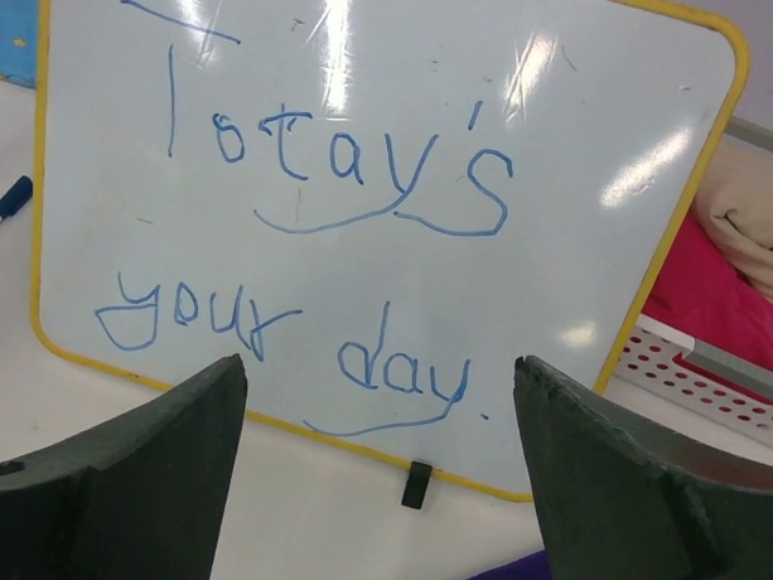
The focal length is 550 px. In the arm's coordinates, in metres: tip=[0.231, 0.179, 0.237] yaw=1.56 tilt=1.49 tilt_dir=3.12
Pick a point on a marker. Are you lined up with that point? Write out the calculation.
Marker: at (6, 207)
Where the gripper would land if lowered straight down: (330, 537)
Error right in the picture ≈ -0.268 m
Error up in the picture ≈ 0.231 m
Picture right, in the arm's axes = (cos(yaw), sin(yaw)) = (cos(1.56), sin(1.56)) = (0.011, 1.000)
Picture up, in the arm's axes = (-sin(yaw), cos(yaw)) = (-1.000, 0.011)
Move = error right × picture right + error up × picture up = -0.268 × (0.011, 1.000) + 0.231 × (-1.000, 0.011) = (-0.234, -0.265) m
Target = tip + move = (0.231, 0.179) + (-0.234, -0.265) = (-0.003, -0.086) m
Distance to move = √((-0.234)² + (-0.265)²) = 0.354 m
Lined up (within 0.02 m)? 0.354 ≥ 0.02, so no
